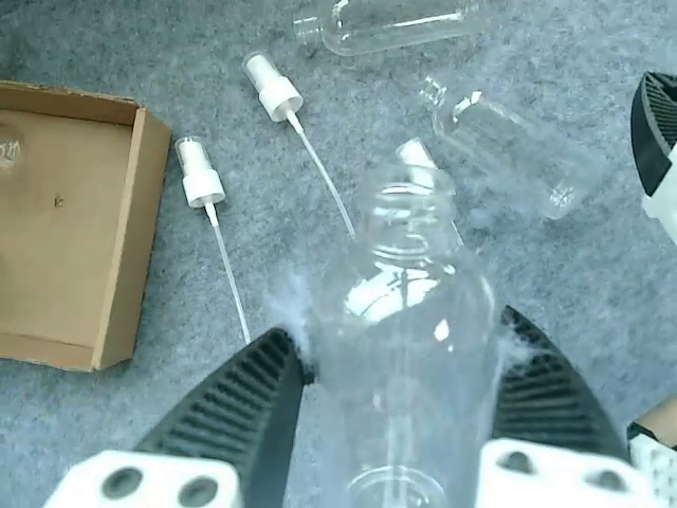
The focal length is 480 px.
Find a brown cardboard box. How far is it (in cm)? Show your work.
Location: (125, 243)
Opposite edges: (52, 366), (88, 92)
Apparent span = √((88 − 52)² + (366 − 92)²) = 276 px
True span ≈ 15.7 cm
Distance = focal length × true span / apparent span = 480 × 15.7 / 276 = 27.3 cm
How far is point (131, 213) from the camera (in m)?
0.272
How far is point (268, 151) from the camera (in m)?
0.307
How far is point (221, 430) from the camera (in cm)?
9.2
